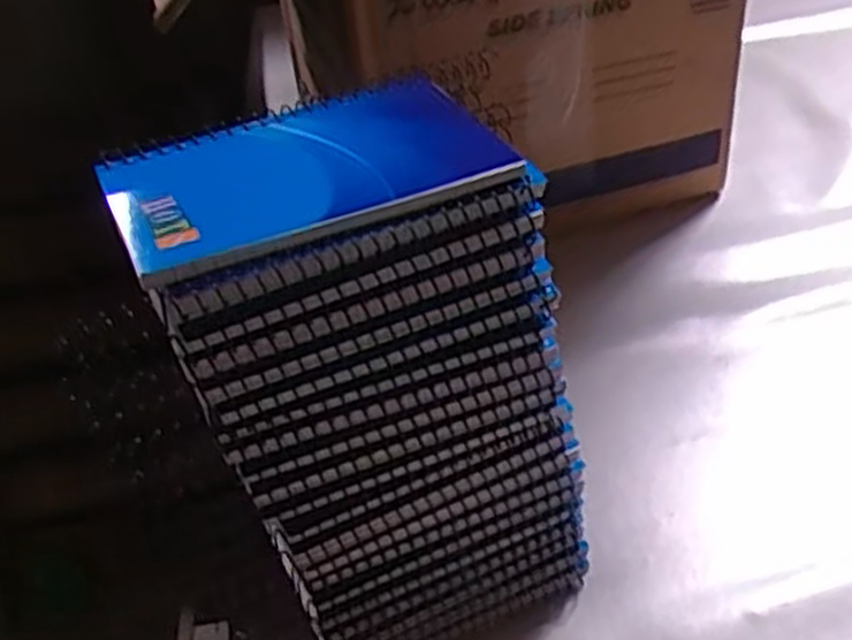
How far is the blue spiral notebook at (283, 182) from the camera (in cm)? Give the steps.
Opposite edges: (116, 229), (483, 125)
Actual span ~ 13.3 cm
Span in the image = sqrt((483 - 116)**2 + (229 - 125)**2) = 381 px
Focal length ~ 910 px
Distance = focal length * actual span / span in the image = 910 * 13.3 / 381 = 31.8 cm
